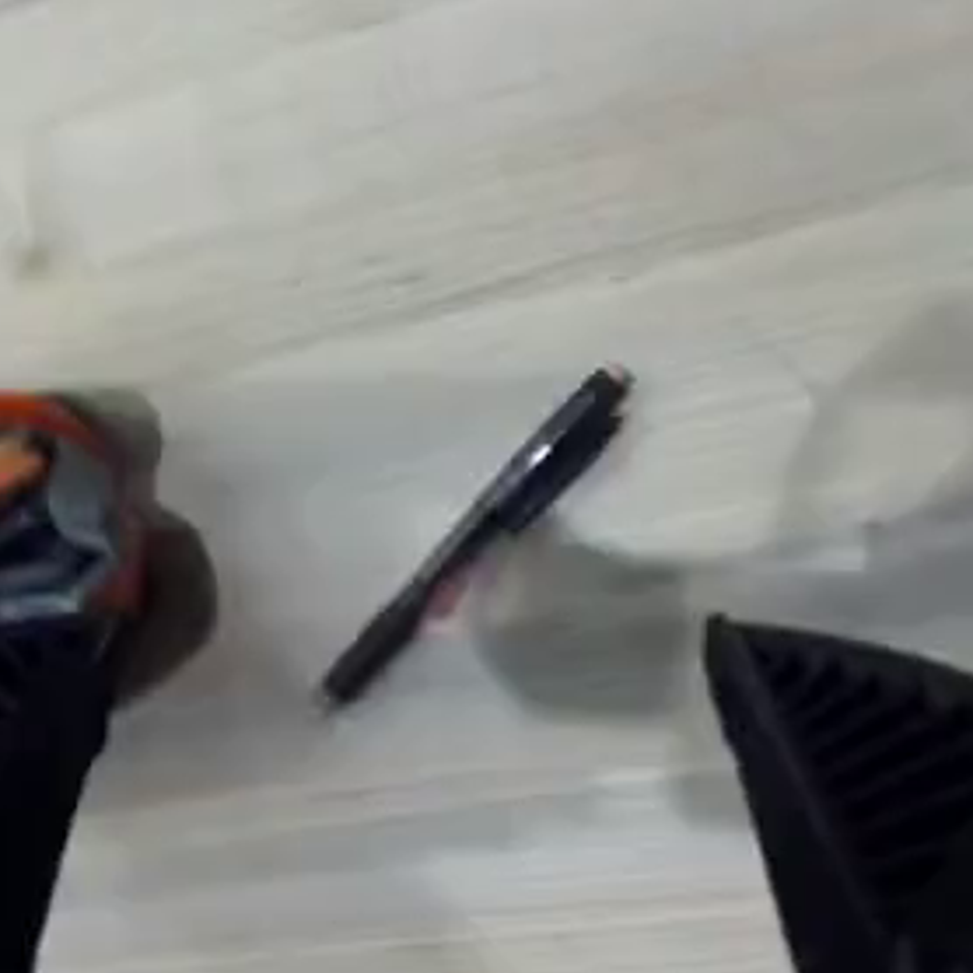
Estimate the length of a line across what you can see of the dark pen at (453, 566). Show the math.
Actual span ≈ 13.6 cm
Edges: (324, 706), (629, 377)
Apparent span = sqrt((629 - 324)^2 + (706 - 377)^2) = 449 px
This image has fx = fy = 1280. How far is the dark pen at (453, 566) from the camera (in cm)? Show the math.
Distance from the camera = focal length * actual span / apparent span = 1280 * 13.6 / 449 = 38.8 cm
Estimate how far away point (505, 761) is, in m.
0.385
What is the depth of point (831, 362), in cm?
34.9
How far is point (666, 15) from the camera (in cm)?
35.9
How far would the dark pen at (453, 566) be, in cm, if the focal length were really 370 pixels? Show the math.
Distance from the camera = focal length * actual span / apparent span = 370 * 13.6 / 449 = 11.2 cm
